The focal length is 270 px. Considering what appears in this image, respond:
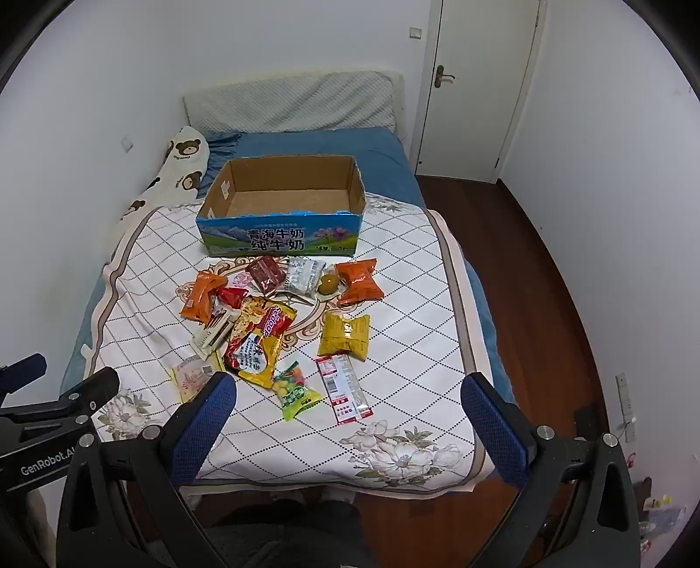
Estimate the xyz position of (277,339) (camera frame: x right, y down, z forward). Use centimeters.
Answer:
(-12.7, 7.6, 47.8)

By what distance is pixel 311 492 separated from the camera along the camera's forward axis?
851 millimetres

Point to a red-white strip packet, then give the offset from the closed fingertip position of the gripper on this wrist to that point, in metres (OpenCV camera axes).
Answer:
(344, 387), offset (-0.007, 0.114, 0.307)

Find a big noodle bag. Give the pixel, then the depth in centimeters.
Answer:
(258,339), 44.7 centimeters

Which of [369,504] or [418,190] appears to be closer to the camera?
[369,504]

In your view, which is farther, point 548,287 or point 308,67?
point 548,287

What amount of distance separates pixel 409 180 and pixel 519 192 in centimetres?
137.6

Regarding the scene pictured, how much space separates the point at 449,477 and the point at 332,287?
40.6cm

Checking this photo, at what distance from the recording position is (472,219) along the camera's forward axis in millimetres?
1867

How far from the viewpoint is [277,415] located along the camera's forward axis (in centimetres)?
41.5

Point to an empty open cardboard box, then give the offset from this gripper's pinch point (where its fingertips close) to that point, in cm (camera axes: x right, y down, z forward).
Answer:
[280, 236], offset (-12.9, -15.3, 36.9)

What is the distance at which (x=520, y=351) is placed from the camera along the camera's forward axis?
1264mm

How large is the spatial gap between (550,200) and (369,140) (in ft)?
4.77

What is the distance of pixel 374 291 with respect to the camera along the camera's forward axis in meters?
0.51

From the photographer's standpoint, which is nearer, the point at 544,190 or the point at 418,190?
the point at 418,190

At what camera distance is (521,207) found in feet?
6.35

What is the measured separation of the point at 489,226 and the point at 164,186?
2.23 metres

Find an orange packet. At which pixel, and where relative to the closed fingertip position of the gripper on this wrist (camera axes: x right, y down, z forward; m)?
[201, 297], offset (-0.284, -0.036, 0.341)

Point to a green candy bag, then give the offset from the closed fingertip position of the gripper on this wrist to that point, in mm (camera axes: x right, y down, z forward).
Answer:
(295, 391), offset (-86, 118, 290)

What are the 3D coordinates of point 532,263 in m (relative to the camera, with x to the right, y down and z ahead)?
(1.369, -0.255, 1.650)

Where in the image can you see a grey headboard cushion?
(293, 103)

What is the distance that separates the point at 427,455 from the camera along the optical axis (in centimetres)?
34.0

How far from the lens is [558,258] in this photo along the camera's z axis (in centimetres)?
157.1
